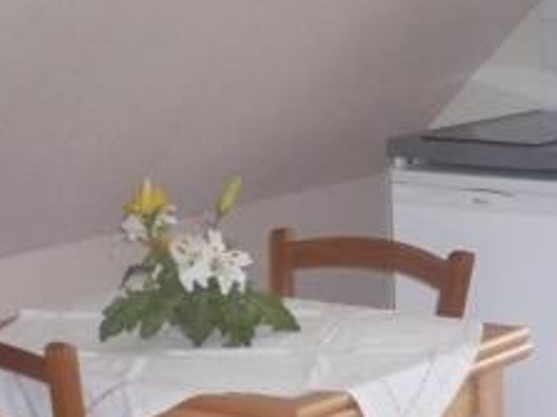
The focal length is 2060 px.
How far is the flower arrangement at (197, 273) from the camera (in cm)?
325.4
